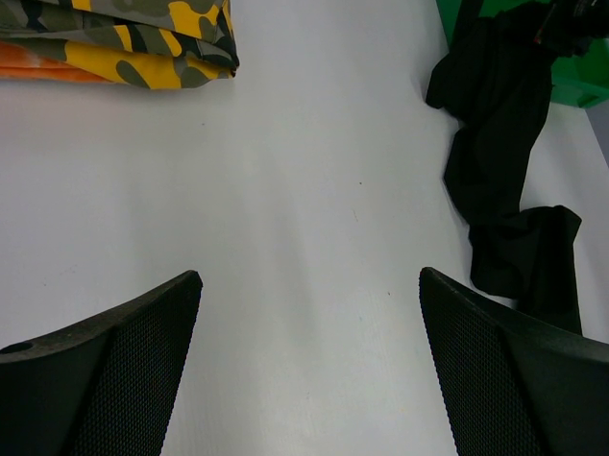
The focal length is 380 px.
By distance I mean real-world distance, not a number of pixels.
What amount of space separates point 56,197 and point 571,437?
382 mm

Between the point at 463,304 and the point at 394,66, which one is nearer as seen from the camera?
the point at 463,304

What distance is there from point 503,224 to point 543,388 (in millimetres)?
467

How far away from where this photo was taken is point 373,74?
0.526 m

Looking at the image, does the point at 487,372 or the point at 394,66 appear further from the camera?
the point at 394,66

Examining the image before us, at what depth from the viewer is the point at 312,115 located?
46.5cm

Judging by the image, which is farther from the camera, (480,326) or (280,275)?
(280,275)

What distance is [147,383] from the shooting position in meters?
0.102

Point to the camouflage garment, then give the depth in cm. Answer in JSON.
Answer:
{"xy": [141, 41], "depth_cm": 30.5}

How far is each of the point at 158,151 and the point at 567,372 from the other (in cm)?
38.4

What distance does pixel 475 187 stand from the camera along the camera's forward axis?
0.502 metres

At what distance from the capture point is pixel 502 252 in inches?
18.27

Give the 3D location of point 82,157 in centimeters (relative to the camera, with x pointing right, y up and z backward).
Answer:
(-20.6, 6.5, -35.0)

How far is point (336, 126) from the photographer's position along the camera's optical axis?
1.556 ft

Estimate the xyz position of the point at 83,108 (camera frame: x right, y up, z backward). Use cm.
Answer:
(-21.3, 11.5, -36.3)

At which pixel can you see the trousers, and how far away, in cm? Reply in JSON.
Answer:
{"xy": [501, 161], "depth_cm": 51.8}

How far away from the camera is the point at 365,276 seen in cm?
42.7

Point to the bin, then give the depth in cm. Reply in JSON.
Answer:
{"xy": [578, 89], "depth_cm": 63.4}

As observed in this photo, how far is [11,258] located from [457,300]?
0.346 metres

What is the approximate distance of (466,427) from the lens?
0.337 ft
